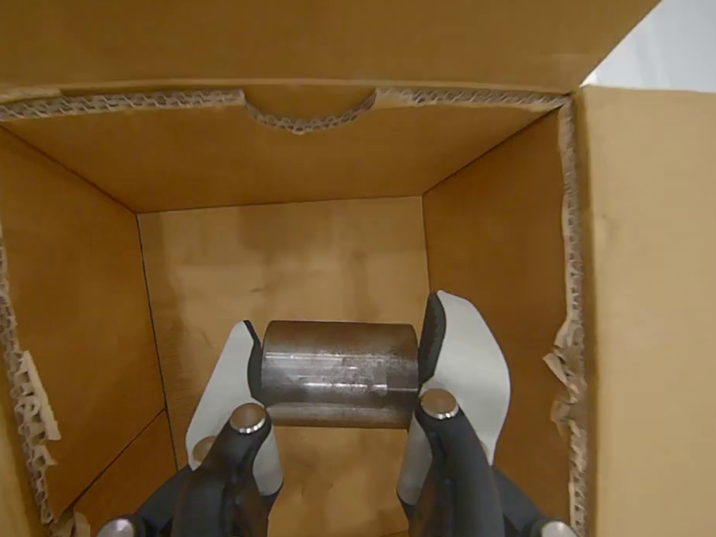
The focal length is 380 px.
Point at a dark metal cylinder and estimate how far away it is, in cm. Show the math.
Pixel: (338, 378)
Edges: (335, 427), (338, 321)
Span in pixels = sqrt((338 - 335)^2 + (427 - 321)^2) = 106 px
True span ≈ 3.2 cm
Depth = focal length * true span / span in pixels = 380 * 3.2 / 106 = 11.5 cm
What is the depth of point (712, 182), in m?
0.173
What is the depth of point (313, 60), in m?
0.123
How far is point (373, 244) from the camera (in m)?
0.308
